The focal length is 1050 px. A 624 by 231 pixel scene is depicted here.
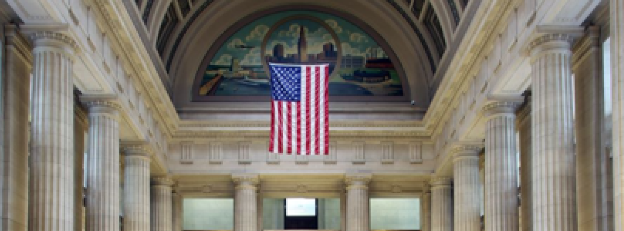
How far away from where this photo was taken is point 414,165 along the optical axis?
1665 inches

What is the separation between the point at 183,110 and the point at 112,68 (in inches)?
478

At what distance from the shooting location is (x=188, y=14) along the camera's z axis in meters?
40.9

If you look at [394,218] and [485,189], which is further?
[394,218]

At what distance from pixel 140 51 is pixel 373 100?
43.2 ft

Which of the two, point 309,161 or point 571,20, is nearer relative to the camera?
point 571,20

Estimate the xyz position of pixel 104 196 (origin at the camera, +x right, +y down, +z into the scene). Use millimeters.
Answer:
(-6048, 2362, 30465)

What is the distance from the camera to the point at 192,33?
42.2 m

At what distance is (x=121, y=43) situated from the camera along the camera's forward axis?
101 ft

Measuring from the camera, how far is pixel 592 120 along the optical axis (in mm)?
25556

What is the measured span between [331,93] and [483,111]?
12247 mm

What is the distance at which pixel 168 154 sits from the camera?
42.1 meters

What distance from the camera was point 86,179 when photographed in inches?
1249

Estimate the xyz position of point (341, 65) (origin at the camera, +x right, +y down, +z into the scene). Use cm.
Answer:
(122, -210, 4360)

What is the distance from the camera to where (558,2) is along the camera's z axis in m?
23.3

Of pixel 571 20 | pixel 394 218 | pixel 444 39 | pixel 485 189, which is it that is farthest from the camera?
pixel 394 218

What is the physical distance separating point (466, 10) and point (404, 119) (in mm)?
10366

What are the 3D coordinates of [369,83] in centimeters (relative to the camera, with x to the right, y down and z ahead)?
(238, -133, 4326)

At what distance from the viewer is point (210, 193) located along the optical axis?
4398cm

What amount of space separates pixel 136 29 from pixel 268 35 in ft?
38.0

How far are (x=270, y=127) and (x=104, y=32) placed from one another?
11.4 meters

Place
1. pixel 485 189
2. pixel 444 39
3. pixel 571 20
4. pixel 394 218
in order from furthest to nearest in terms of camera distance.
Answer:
pixel 394 218
pixel 444 39
pixel 485 189
pixel 571 20

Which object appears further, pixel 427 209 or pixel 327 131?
pixel 427 209
